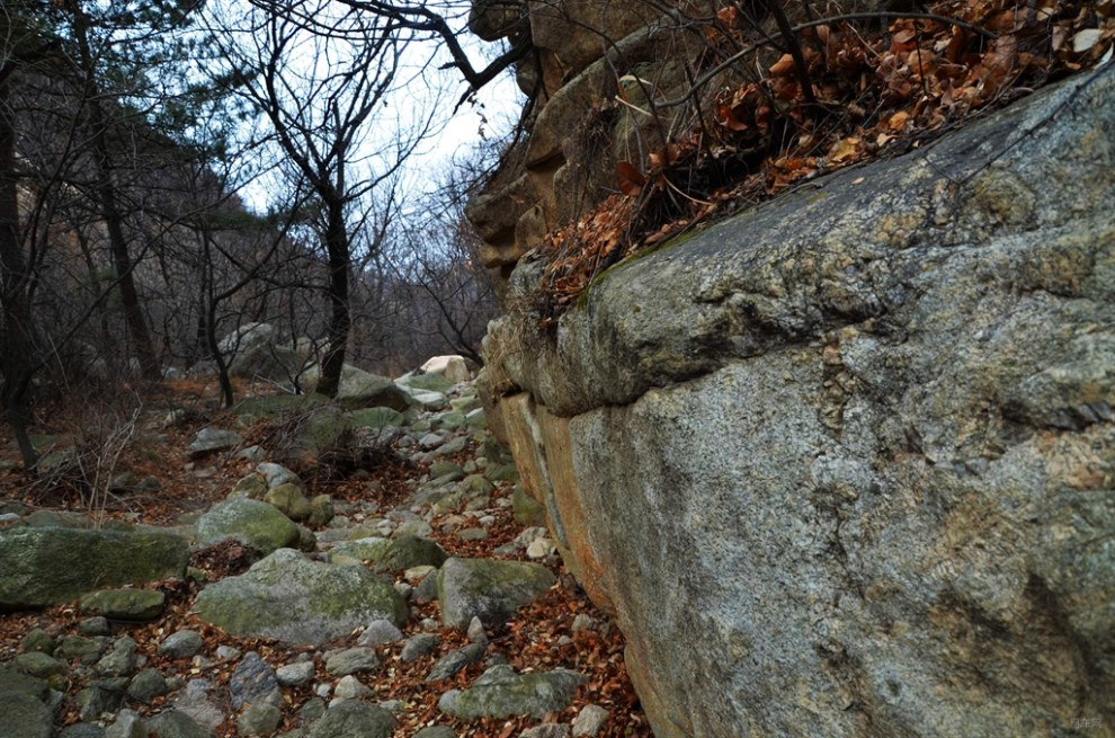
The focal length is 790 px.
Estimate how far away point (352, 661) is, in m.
4.03
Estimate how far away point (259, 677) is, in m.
3.89
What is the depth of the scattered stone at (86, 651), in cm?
410.5
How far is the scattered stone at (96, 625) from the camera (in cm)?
432.0
